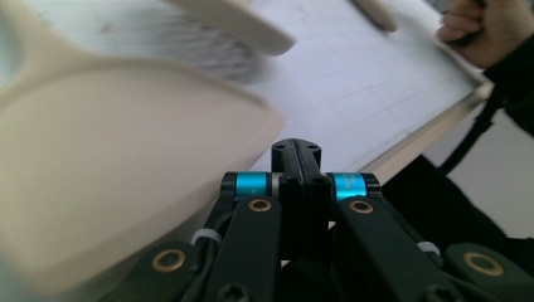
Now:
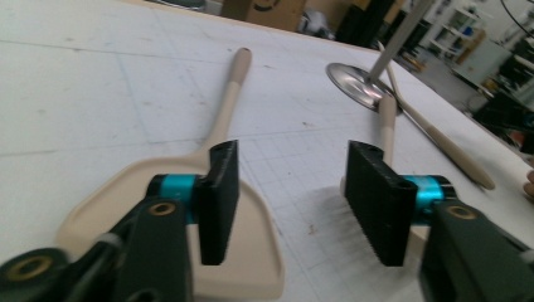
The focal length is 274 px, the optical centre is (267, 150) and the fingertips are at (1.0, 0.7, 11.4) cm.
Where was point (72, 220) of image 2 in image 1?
out of view
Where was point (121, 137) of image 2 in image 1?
out of view
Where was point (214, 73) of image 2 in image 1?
out of view
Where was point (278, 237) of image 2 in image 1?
[39, 27]
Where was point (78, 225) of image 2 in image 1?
out of view
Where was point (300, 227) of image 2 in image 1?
[87, 24]
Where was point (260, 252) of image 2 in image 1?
out of view
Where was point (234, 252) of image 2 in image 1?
out of view
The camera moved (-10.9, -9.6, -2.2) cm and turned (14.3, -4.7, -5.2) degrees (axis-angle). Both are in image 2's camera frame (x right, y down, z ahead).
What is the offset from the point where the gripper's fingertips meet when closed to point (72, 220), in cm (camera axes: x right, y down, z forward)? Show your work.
Same point in image 1: out of view, so can't triangulate
Depth by eye ≈ 11.8 cm
Right of the camera = (x - centre x) × depth / focal length = (72 - 267) × 11.8 / 274 = -8.4 cm
Down from the camera = (y - centre y) × depth / focal length = (220 - 150) × 11.8 / 274 = 3.0 cm
Offset = (right, down, depth) - fingertips = (-8.4, 3.0, 11.8) - (1.0, 0.7, 11.4) = (-9.4, 2.3, 0.4) cm
Between the fingers? no
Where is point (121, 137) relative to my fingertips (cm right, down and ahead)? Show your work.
Same point in image 1: out of view, so can't triangulate
Depth by eye ≈ 19.6 cm
Right of the camera = (x - centre x) × depth / focal length = (121 - 267) × 19.6 / 274 = -10.4 cm
Down from the camera = (y - centre y) × depth / focal length = (137 - 150) × 19.6 / 274 = -0.9 cm
Offset = (right, down, depth) - fingertips = (-10.4, -0.9, 19.6) - (1.0, 0.7, 11.4) = (-11.4, -1.6, 8.2) cm
Between the fingers? no
